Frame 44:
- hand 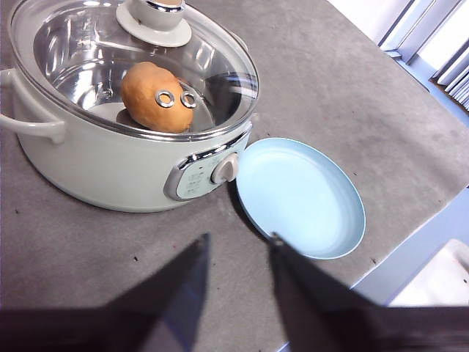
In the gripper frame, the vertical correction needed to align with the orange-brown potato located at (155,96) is 2.7 cm up.
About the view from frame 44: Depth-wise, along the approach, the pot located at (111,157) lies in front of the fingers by 15.7 cm.
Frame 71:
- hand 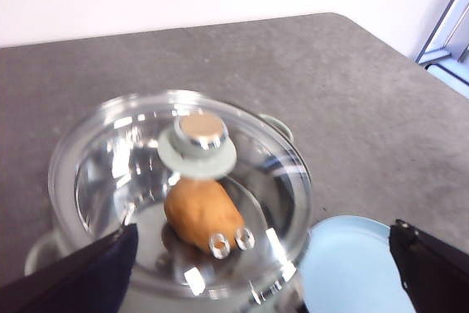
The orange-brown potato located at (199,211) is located 25.2 cm from the end effector's fingertips.
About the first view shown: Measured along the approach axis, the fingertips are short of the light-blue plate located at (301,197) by 32.4 cm.
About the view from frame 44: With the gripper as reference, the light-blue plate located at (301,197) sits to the right.
